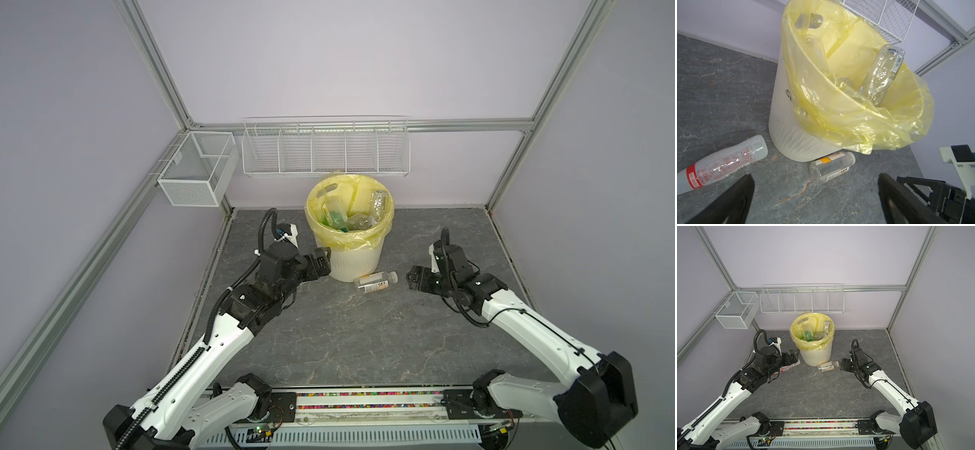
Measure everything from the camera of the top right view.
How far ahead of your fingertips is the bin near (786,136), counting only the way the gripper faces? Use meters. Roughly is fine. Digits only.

0.16

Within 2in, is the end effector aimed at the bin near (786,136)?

No.

